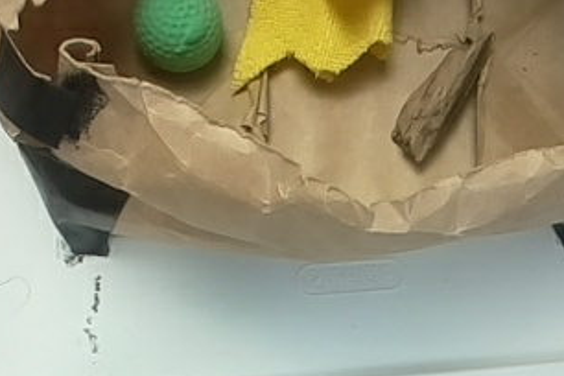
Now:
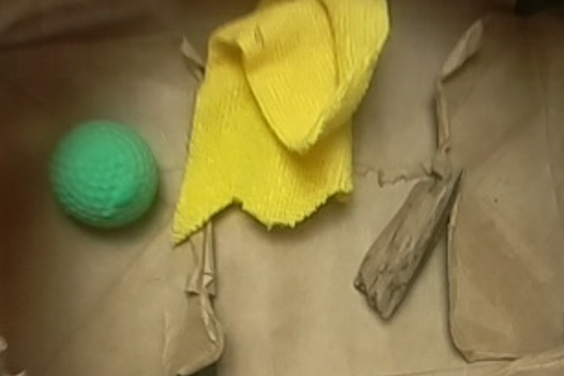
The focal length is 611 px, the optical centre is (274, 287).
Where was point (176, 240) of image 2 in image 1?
[235, 87]
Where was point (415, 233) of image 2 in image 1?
[447, 83]
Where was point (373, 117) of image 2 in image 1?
out of view
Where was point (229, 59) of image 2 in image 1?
out of view
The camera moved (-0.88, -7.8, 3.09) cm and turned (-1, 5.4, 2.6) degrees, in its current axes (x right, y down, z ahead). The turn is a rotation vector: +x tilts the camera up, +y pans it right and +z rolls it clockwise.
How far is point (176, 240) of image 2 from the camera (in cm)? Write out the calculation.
Same point in image 1: (235, 87)
Lens distortion: small
Corrected for the turn = (235, 87) rotated by (1, -5.4, -2.6) degrees = (167, 76)
Disparity in y = 76 - 240 = -164 px
Pixels from centre = 76 - 287 = -211 px
Depth = (focal length · move down - pixels from centre · move ahead) / disparity = (611 · (-7.8) - (-211) · 3.09) / (-164) = (-4765.8 - (-651.99)) / (-164) = -4113.81 / (-164) = 25.1 cm
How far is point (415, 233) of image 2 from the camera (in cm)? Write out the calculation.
Same point in image 1: (447, 83)
Lens distortion: small
Corrected for the turn = (447, 83) rotated by (1, -5.4, -2.6) degrees = (378, 69)
Disparity in y = 69 - 233 = -164 px
Pixels from centre = 69 - 287 = -218 px
Depth = (focal length · move down - pixels from centre · move ahead) / disparity = (611 · (-7.8) - (-218) · 3.09) / (-164) = (-4765.8 - (-673.62)) / (-164) = -4092.18 / (-164) = 25.0 cm
